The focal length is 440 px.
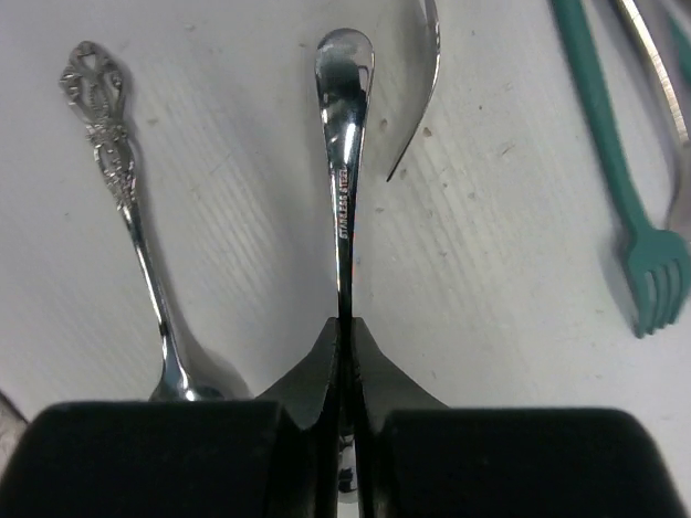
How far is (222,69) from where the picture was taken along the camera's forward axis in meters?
0.143

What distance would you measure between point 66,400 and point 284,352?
86 millimetres

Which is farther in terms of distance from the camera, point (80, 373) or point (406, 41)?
point (80, 373)

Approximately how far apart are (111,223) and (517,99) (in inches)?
5.85

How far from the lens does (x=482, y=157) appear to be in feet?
0.510

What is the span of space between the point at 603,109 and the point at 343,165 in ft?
0.319

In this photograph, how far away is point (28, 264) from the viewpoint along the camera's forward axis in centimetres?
15.4

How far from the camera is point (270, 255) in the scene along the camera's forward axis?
0.522 feet

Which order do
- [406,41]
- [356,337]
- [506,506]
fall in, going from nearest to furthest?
1. [506,506]
2. [356,337]
3. [406,41]

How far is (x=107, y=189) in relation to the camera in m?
0.149

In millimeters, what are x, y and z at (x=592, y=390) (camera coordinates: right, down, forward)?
(106, 57, 183)

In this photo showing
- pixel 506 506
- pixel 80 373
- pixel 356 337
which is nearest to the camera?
pixel 506 506

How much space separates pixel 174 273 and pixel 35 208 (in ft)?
0.165

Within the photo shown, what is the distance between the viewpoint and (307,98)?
0.147m

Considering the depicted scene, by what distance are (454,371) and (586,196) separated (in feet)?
0.278

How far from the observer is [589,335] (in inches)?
6.95

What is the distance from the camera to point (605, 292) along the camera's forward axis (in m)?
0.172

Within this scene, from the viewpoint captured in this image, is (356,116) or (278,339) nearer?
(356,116)

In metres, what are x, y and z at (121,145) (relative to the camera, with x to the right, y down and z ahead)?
(-0.074, -0.038, 0.145)

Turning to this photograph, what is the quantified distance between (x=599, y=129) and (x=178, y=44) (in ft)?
0.481

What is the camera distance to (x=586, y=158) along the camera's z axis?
0.158m

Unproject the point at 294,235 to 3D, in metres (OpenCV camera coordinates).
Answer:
(-0.018, -0.008, 0.158)
